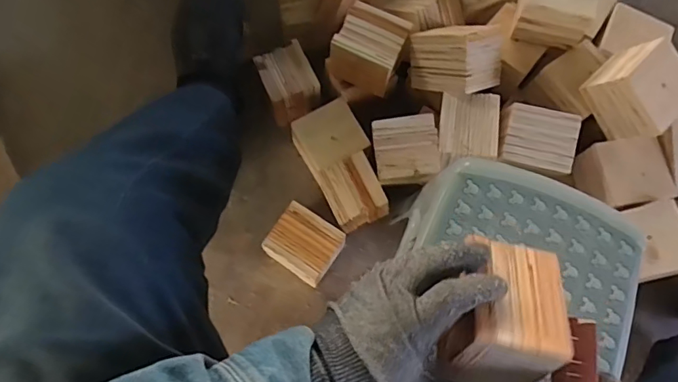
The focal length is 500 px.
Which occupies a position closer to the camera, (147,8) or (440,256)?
(440,256)

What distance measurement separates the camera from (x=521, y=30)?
29.38 inches

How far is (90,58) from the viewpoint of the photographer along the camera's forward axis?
0.97m

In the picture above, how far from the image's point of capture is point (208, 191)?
0.61 metres

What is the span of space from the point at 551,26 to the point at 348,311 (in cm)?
53.7

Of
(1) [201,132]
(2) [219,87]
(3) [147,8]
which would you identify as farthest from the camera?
(3) [147,8]

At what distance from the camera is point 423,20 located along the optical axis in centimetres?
77.4

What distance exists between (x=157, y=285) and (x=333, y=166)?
0.42 metres

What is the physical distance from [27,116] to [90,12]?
0.842 feet

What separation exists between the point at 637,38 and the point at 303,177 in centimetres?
57.1

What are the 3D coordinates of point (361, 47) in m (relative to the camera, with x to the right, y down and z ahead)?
(0.033, -0.208, 0.727)

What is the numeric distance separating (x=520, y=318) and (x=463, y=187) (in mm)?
177

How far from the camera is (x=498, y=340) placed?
368 millimetres

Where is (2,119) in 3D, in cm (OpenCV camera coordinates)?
(-58.4, -12.5, 86.9)

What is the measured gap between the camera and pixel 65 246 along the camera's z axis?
0.35 m

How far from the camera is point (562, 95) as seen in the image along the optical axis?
29.46 inches

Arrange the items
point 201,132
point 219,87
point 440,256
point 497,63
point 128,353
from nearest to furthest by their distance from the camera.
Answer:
point 128,353 → point 440,256 → point 201,132 → point 497,63 → point 219,87

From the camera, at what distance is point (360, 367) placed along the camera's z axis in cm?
35.7

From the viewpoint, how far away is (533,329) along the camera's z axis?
1.246ft

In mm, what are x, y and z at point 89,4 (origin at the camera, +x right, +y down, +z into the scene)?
(-501, -374, 1005)

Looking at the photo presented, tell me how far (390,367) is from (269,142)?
2.059ft

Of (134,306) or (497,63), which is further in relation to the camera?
(497,63)
